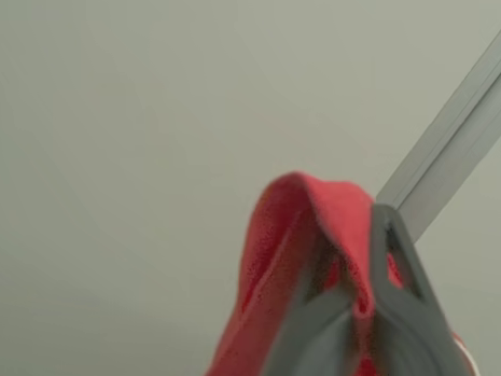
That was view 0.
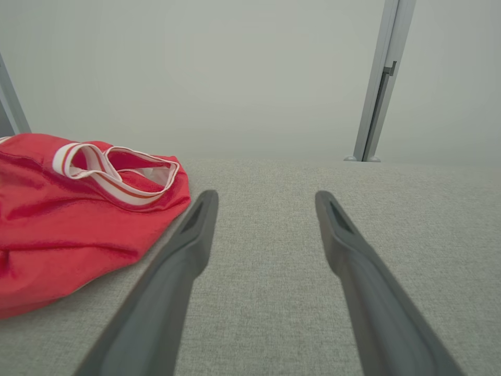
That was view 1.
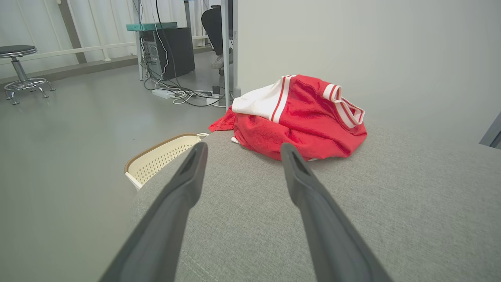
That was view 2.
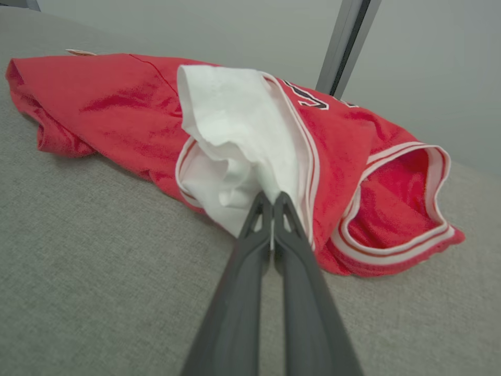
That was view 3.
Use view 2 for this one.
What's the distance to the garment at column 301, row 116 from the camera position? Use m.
0.314
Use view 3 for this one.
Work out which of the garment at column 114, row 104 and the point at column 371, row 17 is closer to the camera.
garment at column 114, row 104
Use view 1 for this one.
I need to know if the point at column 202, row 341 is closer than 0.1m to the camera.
no
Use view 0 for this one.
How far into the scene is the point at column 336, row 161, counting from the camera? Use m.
0.449
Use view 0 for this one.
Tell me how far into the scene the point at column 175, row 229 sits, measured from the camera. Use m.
0.454
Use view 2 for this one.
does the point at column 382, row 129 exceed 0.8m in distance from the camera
no
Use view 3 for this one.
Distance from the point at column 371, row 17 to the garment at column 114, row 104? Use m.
0.479
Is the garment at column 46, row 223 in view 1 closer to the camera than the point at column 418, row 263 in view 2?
no
